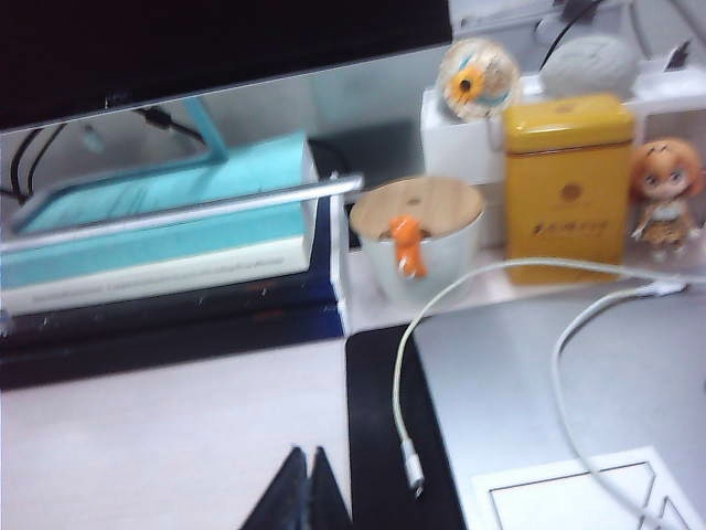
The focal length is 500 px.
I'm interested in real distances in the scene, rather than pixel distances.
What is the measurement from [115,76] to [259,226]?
162 mm

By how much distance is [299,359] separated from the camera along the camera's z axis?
384 mm

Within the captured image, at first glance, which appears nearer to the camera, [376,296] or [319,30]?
[319,30]

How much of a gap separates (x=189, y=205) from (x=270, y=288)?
0.100m

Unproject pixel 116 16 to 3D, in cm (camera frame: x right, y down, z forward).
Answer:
(-18.0, -18.4, 37.4)

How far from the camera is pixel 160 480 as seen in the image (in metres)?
0.311

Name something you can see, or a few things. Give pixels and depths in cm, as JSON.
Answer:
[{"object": "laptop", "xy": [552, 387], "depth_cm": 29.2}]

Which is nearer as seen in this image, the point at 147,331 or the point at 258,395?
the point at 258,395

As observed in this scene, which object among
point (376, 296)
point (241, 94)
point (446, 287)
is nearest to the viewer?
point (446, 287)

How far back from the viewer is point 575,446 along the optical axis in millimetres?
257

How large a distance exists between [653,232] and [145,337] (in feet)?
1.307

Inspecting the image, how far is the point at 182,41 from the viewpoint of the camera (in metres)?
0.385

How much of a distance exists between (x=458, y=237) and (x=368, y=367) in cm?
11.3

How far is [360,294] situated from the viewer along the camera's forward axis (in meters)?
0.443

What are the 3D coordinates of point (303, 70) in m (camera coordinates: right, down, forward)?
(-0.044, -0.153, 0.399)

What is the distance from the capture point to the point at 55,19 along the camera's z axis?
1.218ft

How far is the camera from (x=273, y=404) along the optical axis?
1.146ft

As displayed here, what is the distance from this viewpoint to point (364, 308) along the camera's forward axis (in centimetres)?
42.4
